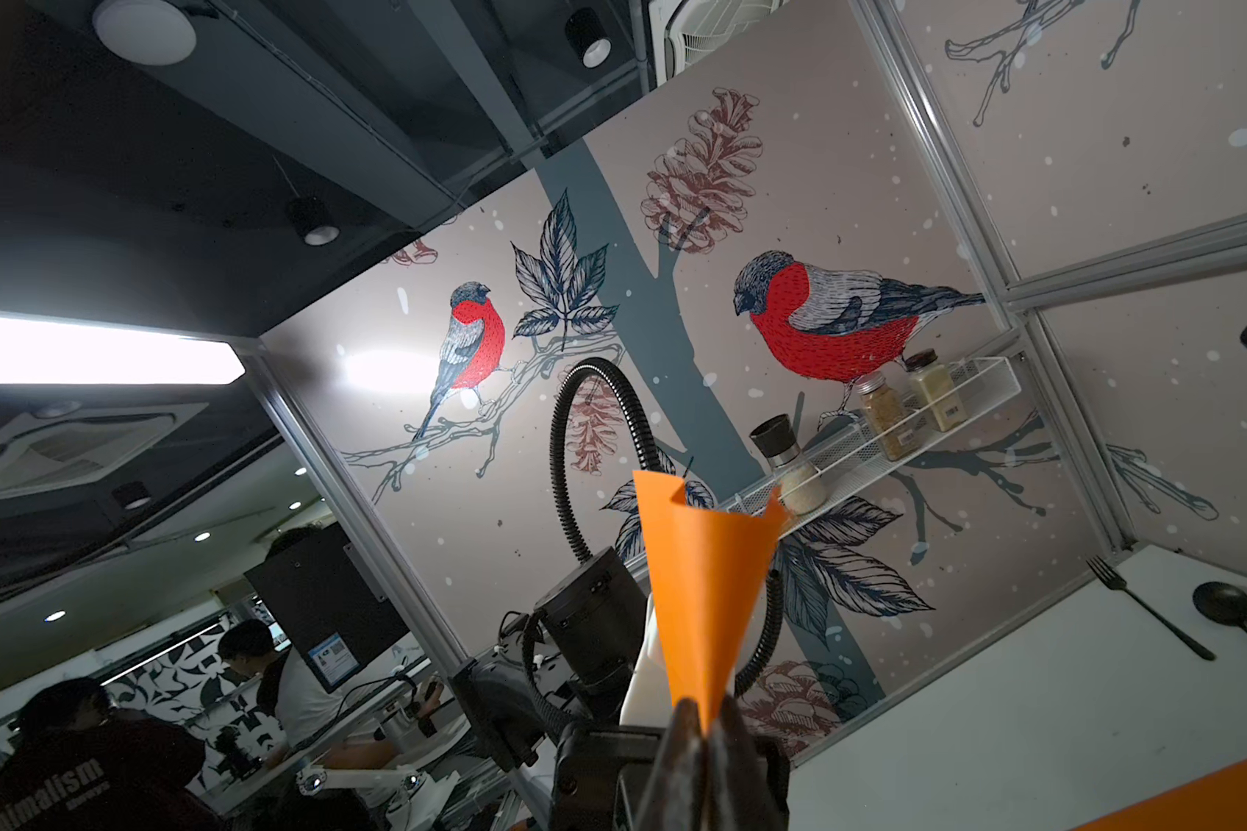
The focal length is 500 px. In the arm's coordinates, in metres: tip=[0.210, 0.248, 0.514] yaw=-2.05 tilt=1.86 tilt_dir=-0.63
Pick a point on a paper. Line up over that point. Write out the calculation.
Paper: at (704, 597)
Spot straight below the gripper: (701, 718)
Offset right in the image ≈ 0.012 m
Offset up in the image ≈ -0.007 m (measured in the arm's xy plane; from this camera angle, the point appears above the landing spot)
Image right, in the arm's axes = (cos(yaw), sin(yaw)) = (cos(-2.05), sin(-2.05)) = (-0.461, -0.887)
Image up, in the arm's axes = (-sin(yaw), cos(yaw)) = (0.887, -0.461)
Move = offset right · image right + offset up · image up = 0.012 · (-0.461, -0.887) + (-0.007) · (0.887, -0.461) = (-0.012, -0.007) m
Target = tip + move = (0.210, 0.248) + (-0.012, -0.007) = (0.198, 0.241) m
Distance to move = √((-0.012)² + (-0.007)²) = 0.014 m
Lined up already (within 0.02 m)? 0.014 < 0.02, so yes
